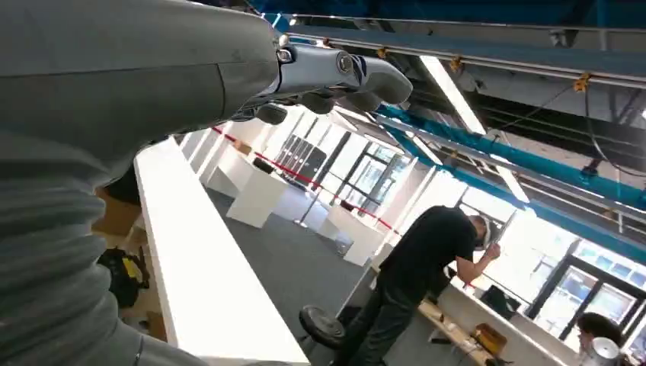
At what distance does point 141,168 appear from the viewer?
82.2 centimetres

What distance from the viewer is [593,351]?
135.2cm

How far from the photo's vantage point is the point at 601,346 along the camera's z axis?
135.1cm
